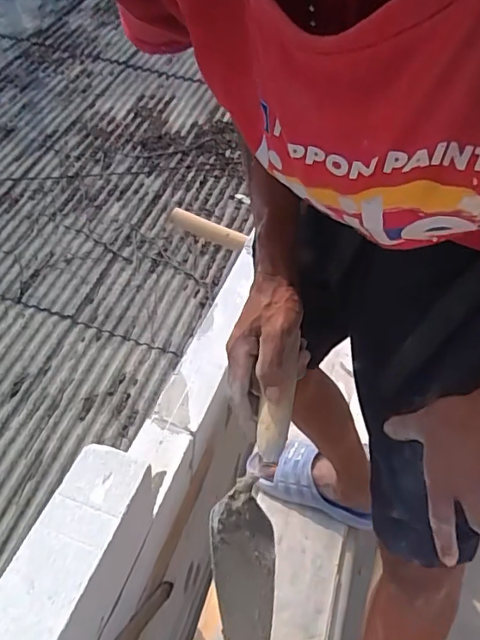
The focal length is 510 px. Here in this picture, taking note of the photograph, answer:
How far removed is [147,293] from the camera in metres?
2.733

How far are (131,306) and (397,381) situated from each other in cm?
229.6

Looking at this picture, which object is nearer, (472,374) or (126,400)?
(472,374)

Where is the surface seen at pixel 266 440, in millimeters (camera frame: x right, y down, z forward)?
(24, 110, 466)

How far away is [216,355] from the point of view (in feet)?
3.589

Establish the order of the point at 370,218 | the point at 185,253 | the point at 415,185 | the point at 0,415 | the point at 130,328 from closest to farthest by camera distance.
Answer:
the point at 415,185
the point at 370,218
the point at 0,415
the point at 130,328
the point at 185,253

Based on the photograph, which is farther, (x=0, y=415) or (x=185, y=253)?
(x=185, y=253)

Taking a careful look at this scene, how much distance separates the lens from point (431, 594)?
1.644 feet

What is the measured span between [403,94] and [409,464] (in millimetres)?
360

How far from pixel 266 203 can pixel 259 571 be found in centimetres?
33.3

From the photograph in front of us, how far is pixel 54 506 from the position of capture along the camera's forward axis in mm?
651

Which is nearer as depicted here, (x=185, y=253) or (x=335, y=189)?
(x=335, y=189)

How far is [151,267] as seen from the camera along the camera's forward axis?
111.52 inches

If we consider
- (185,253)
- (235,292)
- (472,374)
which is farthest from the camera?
(185,253)

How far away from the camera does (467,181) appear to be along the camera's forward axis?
23.7 centimetres

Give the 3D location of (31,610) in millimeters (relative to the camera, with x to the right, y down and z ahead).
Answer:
(-232, 322, 570)

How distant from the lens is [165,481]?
0.893 metres

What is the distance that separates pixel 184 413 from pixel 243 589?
569mm

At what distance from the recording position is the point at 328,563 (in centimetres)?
89.1

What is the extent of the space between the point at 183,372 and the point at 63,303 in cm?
179.7

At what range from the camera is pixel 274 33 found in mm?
214

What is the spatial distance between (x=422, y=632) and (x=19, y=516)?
1.943 m

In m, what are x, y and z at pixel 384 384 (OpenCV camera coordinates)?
(0.143, 0.064, 0.508)
